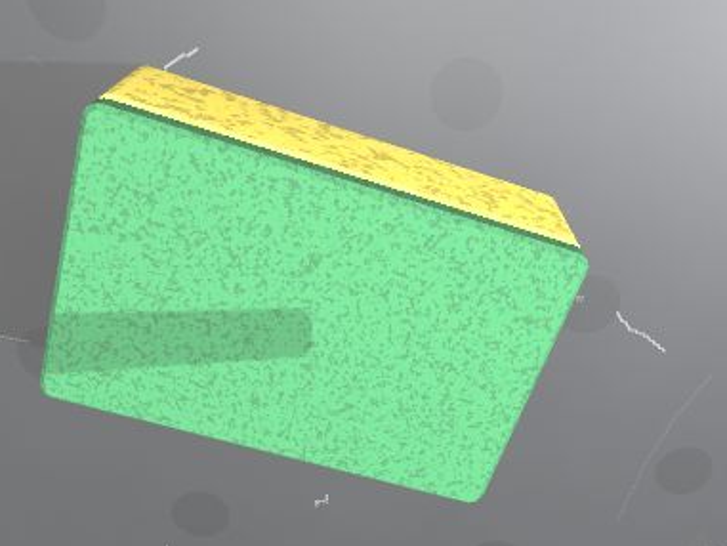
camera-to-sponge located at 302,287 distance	0.158 meters
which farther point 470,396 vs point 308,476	point 308,476
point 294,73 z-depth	0.179 meters
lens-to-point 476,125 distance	0.182 meters
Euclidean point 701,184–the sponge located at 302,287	0.092 meters
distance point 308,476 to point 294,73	0.101 meters
